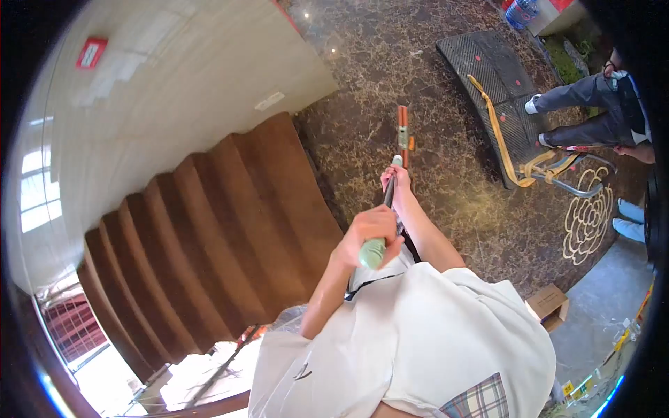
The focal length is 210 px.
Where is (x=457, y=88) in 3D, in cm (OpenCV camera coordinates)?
(81.7, -86.2, 103.1)

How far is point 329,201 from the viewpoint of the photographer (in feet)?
4.86

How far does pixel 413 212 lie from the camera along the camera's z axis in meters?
0.47

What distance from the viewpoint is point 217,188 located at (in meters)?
1.15

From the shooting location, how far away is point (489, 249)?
1.21m

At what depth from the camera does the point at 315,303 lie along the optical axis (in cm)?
38.9

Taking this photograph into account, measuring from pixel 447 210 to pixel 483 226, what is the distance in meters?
0.31

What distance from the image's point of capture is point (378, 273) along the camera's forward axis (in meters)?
0.48

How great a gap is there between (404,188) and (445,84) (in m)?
1.11

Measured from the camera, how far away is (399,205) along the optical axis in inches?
20.18

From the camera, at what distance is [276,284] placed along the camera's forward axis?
1253 mm

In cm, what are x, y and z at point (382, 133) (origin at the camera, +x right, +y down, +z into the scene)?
(31.3, -54.5, 126.3)

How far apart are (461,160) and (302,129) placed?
1.08 metres

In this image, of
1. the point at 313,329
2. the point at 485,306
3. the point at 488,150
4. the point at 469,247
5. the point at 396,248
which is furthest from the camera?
the point at 469,247

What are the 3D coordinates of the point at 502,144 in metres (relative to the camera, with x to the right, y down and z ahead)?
(0.980, -0.436, 0.898)

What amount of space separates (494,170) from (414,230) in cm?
114.4

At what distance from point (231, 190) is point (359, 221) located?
105.9cm

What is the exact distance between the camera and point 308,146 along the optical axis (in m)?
1.36

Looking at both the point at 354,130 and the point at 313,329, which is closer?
the point at 313,329

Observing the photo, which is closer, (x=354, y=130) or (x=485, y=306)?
(x=485, y=306)

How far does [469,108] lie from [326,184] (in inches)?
44.30

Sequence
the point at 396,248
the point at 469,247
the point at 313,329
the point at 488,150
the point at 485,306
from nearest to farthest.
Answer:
the point at 485,306 < the point at 396,248 < the point at 313,329 < the point at 488,150 < the point at 469,247

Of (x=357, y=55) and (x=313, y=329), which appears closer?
(x=313, y=329)
